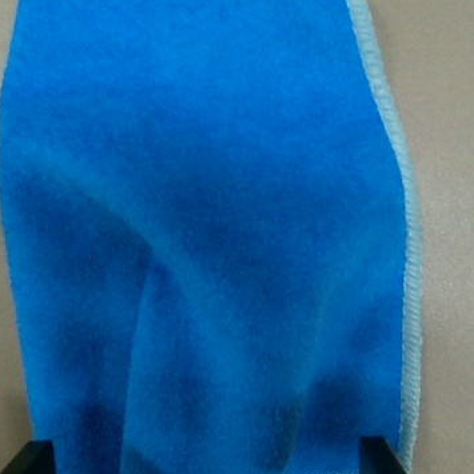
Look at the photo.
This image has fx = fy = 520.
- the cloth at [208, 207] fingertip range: 0.075 meters
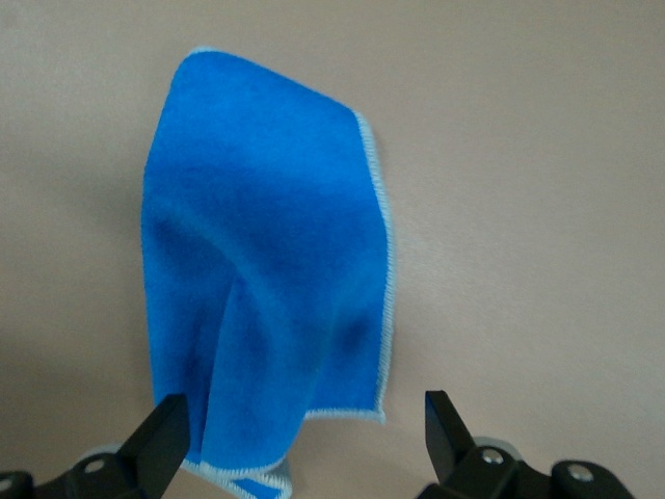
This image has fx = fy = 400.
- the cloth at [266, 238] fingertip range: 0.082 meters
